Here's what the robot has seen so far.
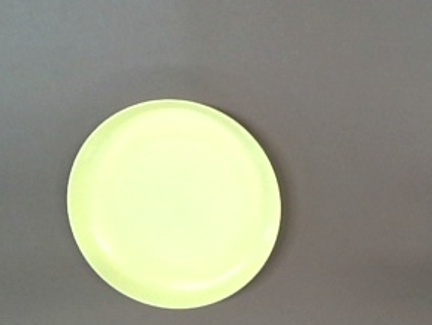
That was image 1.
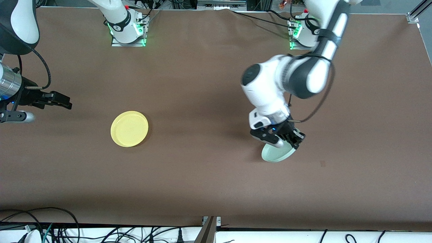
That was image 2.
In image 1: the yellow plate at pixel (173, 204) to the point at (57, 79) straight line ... 14.7 cm
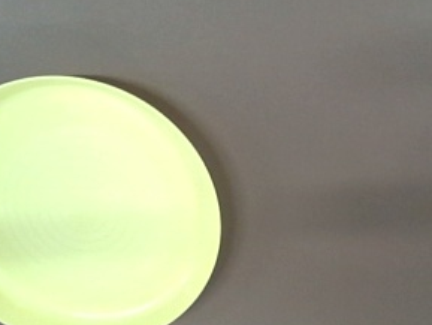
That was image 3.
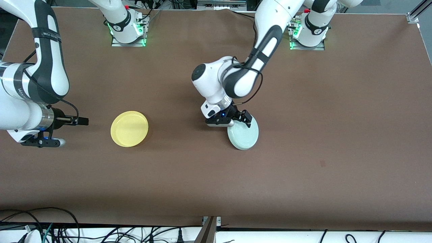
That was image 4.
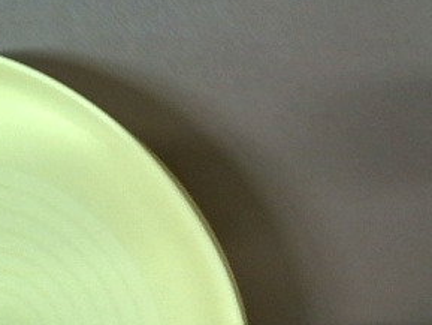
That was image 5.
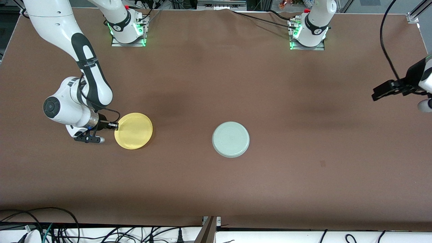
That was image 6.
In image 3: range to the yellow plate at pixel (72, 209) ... 39.1 cm
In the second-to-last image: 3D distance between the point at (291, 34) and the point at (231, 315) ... 8.0 cm
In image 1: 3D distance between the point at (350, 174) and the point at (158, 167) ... 16.9 cm
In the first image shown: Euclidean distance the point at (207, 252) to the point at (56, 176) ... 15.1 cm
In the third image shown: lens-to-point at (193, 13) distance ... 34.8 cm
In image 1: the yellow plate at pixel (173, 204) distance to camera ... 52.2 cm
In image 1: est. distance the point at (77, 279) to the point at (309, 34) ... 30.5 cm
